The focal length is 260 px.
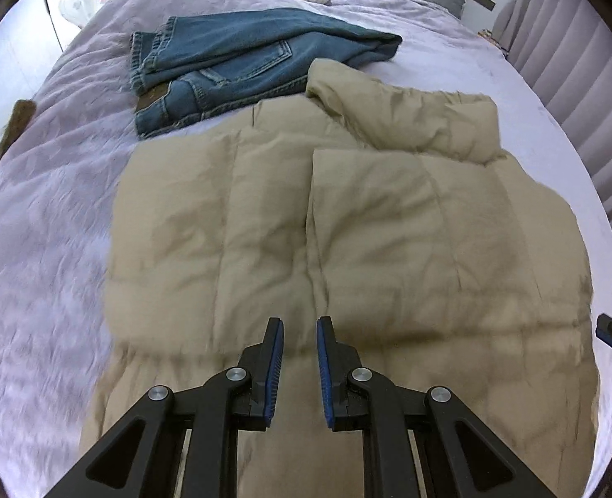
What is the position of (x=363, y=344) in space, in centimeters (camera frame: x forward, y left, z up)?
(14.3, -3.4, -5.7)

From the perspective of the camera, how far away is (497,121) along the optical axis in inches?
8.30

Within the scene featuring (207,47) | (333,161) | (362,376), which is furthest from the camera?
(207,47)

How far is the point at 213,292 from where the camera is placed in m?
0.140

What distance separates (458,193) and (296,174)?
0.403 feet

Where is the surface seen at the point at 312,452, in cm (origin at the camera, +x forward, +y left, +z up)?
(10.8, -0.4, -11.2)

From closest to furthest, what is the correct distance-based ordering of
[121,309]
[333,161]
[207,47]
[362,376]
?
[362,376] < [121,309] < [333,161] < [207,47]

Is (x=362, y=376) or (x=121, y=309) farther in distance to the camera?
(x=121, y=309)

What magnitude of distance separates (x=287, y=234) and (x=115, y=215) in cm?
12.9

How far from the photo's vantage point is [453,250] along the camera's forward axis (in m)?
0.152

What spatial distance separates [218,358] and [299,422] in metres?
0.058

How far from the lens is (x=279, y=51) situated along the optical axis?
270 millimetres

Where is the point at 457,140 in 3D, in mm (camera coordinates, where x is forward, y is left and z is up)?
(206, -152, 109)

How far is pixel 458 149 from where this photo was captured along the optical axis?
207mm

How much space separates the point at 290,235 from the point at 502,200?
0.186 meters

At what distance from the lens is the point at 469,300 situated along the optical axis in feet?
0.472

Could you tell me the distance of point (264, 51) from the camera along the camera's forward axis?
274 mm

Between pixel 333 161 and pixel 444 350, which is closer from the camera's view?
pixel 444 350

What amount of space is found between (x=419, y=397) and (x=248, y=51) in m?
0.409

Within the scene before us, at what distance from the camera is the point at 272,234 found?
0.515 feet

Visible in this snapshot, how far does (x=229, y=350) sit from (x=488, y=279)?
17.6 cm

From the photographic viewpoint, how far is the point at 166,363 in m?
0.124

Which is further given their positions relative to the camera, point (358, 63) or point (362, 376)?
point (358, 63)
